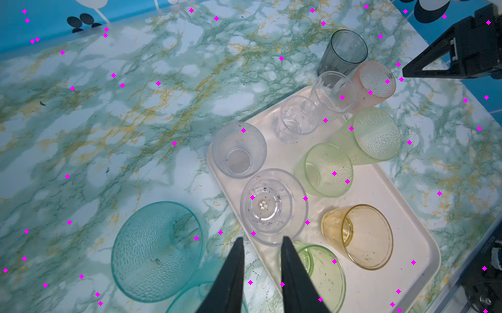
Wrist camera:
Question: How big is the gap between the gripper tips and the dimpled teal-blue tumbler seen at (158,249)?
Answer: approximately 20.4 centimetres

